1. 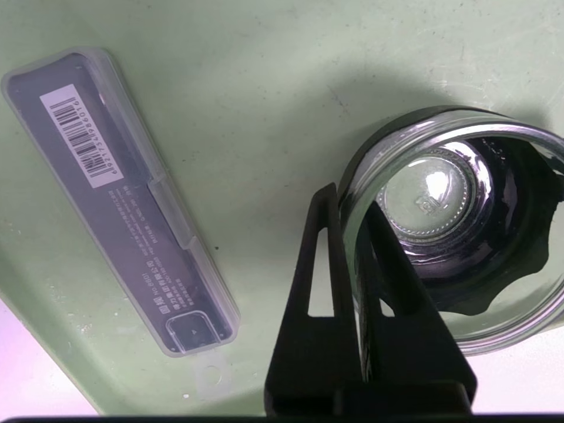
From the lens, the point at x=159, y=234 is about 0.147 meters away.
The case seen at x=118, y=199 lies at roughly 0.143 meters from the camera.
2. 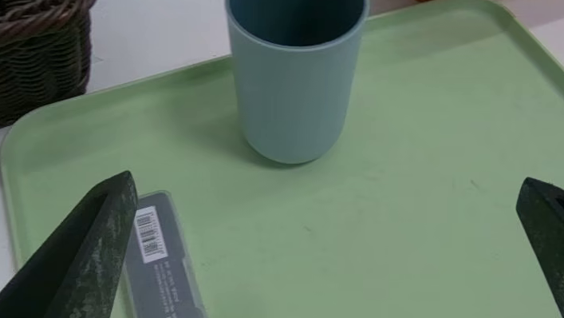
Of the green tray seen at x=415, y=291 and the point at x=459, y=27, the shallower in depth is the green tray seen at x=415, y=291.
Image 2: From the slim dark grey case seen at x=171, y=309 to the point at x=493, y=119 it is 0.249 meters.
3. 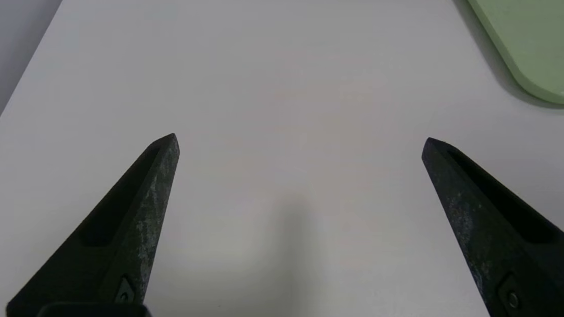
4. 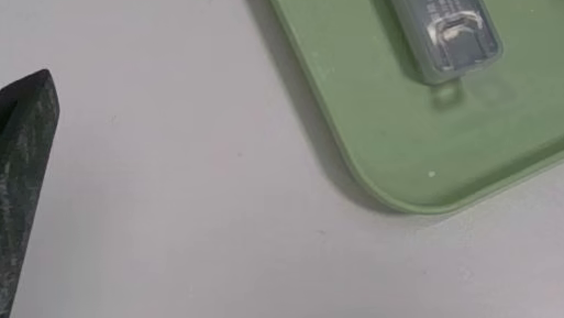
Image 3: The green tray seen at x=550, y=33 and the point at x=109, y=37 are 0.410 meters apart.
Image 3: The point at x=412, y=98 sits 0.264 meters from the camera.
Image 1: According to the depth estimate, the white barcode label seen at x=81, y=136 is 0.135 meters from the camera.
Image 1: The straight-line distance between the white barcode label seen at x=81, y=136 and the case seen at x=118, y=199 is 0.025 meters.
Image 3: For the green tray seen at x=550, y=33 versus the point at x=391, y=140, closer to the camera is the point at x=391, y=140.
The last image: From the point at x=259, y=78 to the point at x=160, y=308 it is 0.099 meters.
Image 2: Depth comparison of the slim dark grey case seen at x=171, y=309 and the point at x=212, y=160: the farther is the point at x=212, y=160.
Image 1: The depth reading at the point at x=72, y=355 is 0.190 meters.
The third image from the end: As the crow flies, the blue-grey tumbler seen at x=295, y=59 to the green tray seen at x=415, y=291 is 0.143 meters.
